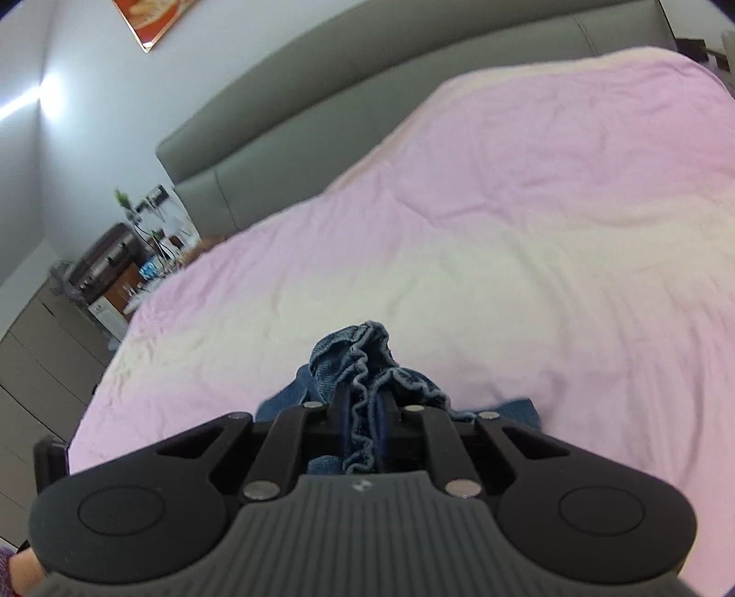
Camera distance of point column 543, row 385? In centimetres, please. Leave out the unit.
28
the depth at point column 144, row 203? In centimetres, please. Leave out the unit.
158
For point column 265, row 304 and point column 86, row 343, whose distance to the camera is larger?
point column 86, row 343
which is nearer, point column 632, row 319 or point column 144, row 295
point column 632, row 319
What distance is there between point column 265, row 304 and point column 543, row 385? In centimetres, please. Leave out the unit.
50
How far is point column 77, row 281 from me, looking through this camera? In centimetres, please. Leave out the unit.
166
